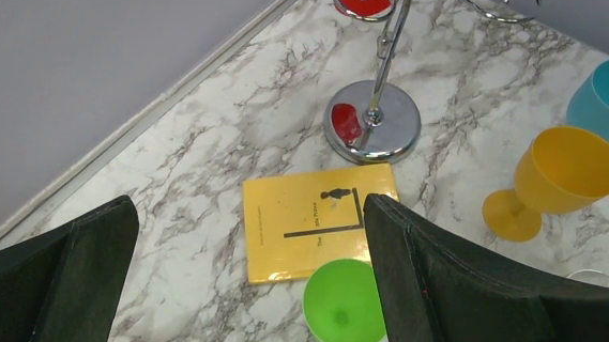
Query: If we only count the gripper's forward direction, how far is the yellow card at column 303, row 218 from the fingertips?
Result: About 219 millimeters.
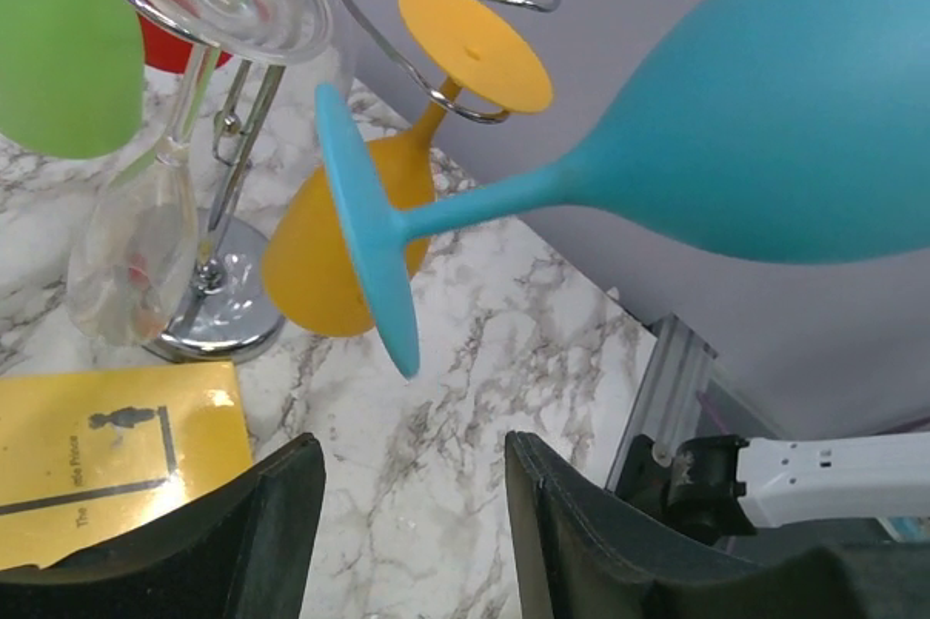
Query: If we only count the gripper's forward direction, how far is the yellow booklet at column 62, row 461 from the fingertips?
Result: About 131 millimeters.
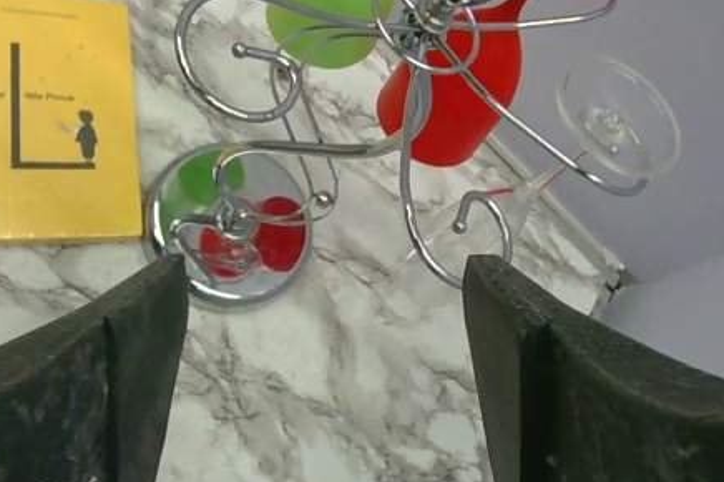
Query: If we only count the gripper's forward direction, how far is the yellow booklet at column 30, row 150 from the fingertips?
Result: About 261 millimeters.
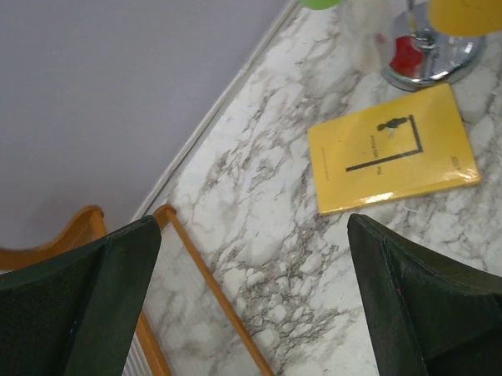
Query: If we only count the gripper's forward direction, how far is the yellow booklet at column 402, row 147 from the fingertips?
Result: About 247 millimeters.
